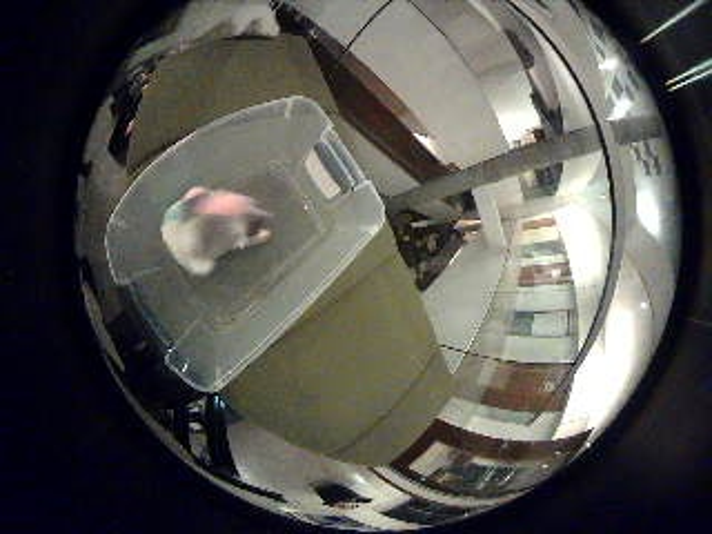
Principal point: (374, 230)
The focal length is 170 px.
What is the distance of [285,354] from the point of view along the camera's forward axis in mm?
310

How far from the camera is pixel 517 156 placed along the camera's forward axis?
307.0 cm

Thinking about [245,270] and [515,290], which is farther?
[515,290]

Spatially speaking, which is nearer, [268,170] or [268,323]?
[268,323]

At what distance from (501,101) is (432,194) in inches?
134.86

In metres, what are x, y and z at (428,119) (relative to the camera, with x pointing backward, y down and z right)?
(-3.362, -2.467, 1.169)

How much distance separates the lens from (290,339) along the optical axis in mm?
330

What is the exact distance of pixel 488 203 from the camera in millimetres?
4171

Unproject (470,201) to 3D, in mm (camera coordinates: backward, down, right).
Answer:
(-6144, -975, 3730)

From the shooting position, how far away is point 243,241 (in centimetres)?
23.8

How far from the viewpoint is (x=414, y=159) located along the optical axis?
16.242 feet

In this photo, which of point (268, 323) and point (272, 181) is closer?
point (268, 323)

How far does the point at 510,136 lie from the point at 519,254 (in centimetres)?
343.1

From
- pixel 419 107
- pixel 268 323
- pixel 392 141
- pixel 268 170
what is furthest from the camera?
pixel 392 141

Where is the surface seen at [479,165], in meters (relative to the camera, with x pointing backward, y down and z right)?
(-3.807, -1.569, 2.665)

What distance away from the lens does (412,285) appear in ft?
2.060

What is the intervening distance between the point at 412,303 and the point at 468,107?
13.486 feet

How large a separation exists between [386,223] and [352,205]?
0.251 metres

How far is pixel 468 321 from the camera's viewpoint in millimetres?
2413

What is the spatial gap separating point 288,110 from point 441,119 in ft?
13.421

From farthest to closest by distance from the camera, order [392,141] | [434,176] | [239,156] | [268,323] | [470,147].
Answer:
[434,176] > [392,141] > [470,147] > [239,156] > [268,323]

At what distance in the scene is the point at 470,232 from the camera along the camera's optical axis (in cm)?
592.7

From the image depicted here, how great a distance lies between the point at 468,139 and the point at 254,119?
451.7 cm
